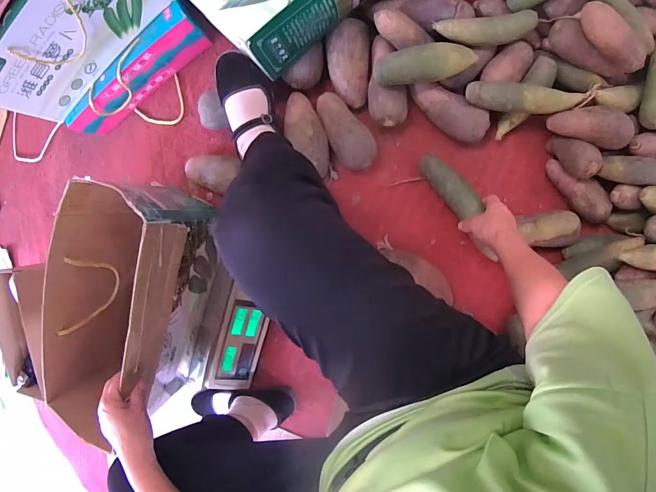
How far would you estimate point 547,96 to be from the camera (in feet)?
1.827

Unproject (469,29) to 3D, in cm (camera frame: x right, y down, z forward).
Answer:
(23.7, -37.5, 57.2)

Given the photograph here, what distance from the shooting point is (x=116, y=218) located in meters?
0.517

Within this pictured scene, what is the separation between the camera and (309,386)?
78.4cm

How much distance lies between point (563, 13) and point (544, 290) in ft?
1.751

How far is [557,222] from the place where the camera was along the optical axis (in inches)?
24.12

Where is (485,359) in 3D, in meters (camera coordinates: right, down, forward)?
(0.167, 0.130, 0.395)

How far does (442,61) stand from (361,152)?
20.5 centimetres

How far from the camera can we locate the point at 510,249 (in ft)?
1.574

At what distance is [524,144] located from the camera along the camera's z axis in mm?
653

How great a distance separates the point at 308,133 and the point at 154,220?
332 millimetres

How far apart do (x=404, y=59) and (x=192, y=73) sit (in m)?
0.450

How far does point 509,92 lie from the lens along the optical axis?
567 millimetres

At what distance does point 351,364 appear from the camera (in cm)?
36.9

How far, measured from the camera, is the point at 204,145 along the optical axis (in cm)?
75.3

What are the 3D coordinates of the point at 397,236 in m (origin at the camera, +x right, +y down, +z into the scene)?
(0.127, -0.016, 0.715)

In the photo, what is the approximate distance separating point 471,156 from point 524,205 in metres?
0.146
